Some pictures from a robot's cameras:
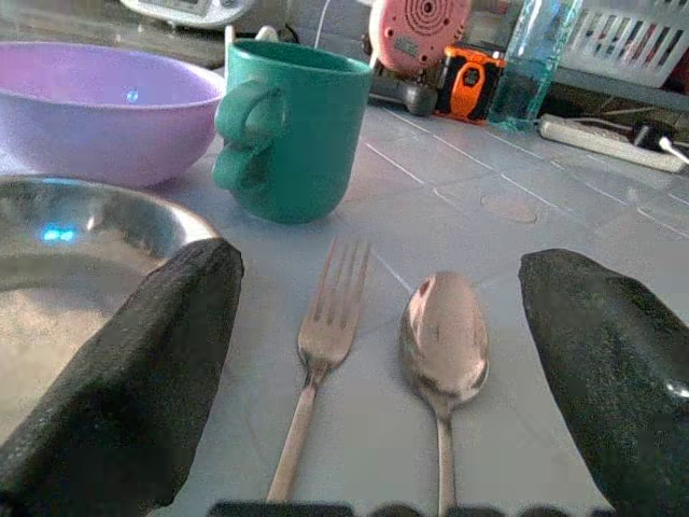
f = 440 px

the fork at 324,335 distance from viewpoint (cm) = 17.5
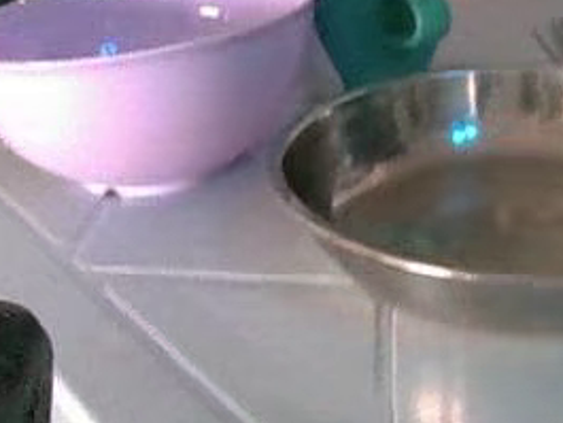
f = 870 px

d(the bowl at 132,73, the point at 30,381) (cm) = 20.1
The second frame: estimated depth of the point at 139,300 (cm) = 26.4
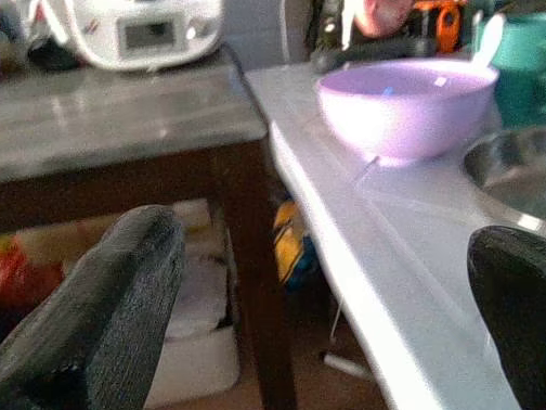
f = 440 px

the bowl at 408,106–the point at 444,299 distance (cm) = 14.8
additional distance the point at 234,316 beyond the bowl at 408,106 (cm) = 71.9
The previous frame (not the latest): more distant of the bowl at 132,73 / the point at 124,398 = bowl at 132,73
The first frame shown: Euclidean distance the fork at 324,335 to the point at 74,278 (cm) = 10.3
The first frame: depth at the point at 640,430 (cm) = 6.2
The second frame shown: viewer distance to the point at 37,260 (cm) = 30.1
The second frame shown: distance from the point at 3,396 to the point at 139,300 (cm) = 18.3
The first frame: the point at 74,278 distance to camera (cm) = 17.5
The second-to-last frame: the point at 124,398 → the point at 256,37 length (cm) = 12.6
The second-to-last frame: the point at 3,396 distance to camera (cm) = 8.1
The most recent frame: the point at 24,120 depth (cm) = 63.4
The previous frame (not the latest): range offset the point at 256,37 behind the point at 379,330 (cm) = 4.8
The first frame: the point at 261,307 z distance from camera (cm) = 18.2
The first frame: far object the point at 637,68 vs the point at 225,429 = point at 637,68
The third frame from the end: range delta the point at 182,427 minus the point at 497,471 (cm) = -7.2
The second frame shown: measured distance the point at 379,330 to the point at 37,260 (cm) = 12.9
